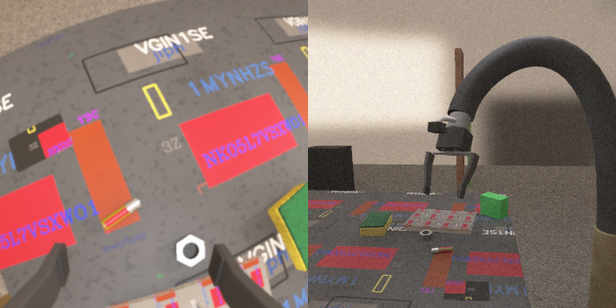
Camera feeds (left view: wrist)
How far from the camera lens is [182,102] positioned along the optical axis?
330 mm

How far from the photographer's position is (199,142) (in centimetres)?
31.4

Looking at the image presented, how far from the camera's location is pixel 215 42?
0.37 m

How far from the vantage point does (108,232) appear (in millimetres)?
272

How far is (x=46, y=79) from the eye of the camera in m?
0.33

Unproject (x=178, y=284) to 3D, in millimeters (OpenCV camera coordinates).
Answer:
(33, 155, 259)

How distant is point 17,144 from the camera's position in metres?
0.29

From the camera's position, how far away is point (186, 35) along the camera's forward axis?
0.37 meters

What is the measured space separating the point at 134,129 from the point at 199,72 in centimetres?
13.8

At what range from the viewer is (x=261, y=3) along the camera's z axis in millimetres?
427

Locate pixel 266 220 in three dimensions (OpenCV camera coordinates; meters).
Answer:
(0.152, 0.084, 0.289)

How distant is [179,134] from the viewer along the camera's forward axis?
315 mm

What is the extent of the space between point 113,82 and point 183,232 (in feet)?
0.74

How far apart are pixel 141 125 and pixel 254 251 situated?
222 millimetres

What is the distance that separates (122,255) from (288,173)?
10.06 inches

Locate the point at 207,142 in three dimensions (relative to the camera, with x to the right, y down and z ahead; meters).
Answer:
(0.072, -0.015, 0.315)

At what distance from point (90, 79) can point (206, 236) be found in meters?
0.27
